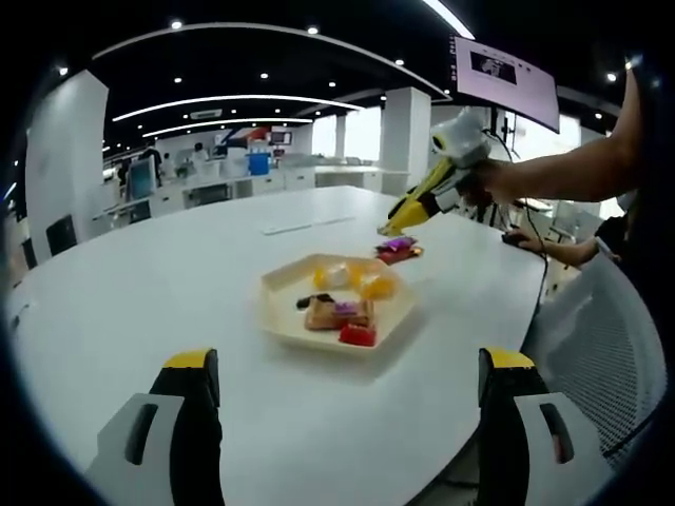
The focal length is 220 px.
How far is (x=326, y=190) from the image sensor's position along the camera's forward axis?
1221mm

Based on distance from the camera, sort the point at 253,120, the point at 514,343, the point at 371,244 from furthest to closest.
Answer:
the point at 253,120, the point at 371,244, the point at 514,343

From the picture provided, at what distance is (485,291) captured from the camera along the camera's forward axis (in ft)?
1.155

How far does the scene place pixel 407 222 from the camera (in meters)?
0.294

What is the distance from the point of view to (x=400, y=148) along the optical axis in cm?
394.4

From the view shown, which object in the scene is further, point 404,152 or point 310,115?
point 310,115

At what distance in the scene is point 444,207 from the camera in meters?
0.273

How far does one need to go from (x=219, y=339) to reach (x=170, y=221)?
30.20 inches

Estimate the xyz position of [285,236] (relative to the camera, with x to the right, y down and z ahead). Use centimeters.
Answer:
(-15.6, -5.1, 55.1)

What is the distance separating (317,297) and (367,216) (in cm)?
49.9

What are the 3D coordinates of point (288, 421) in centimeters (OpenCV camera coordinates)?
(-5.1, 14.5, 15.2)

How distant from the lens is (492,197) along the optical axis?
270 millimetres

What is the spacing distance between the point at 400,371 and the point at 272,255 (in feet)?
1.132

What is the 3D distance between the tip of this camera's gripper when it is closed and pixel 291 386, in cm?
11.3

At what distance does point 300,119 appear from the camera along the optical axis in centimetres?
567.2

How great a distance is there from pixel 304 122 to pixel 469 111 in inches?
270.92

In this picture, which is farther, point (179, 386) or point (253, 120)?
point (253, 120)

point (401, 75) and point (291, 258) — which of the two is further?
point (401, 75)

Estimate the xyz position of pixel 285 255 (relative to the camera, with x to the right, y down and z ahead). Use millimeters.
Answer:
(-128, -2, 455)

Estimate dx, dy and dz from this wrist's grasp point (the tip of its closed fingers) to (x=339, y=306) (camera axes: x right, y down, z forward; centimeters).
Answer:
(-0.7, 1.0, 14.2)

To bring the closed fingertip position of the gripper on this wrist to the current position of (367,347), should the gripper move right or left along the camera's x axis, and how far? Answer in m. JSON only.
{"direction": "right", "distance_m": 0.024}

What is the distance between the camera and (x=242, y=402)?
0.161m

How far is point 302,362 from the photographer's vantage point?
0.716 feet

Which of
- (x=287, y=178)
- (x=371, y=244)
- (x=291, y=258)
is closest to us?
(x=291, y=258)

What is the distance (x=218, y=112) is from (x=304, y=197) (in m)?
6.020

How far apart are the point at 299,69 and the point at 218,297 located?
4709 mm

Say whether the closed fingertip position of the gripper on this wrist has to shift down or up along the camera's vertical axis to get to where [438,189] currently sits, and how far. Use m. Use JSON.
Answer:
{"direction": "up", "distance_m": 0.142}
